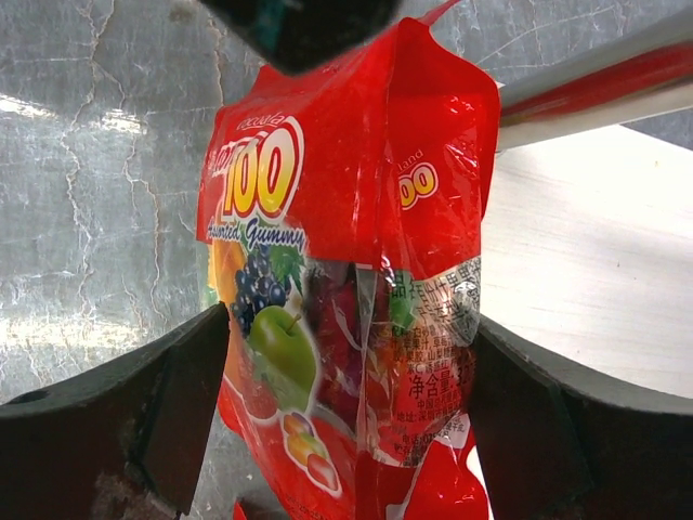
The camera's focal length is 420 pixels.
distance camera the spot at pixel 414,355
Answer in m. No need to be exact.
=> 0.11 metres
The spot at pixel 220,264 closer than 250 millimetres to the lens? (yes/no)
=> yes
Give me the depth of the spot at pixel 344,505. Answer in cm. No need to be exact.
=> 12 centimetres
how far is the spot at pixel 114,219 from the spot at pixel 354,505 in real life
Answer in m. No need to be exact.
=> 0.17 metres
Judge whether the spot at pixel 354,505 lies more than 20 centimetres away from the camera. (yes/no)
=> no
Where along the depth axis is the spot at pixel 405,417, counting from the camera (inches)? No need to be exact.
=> 4 inches
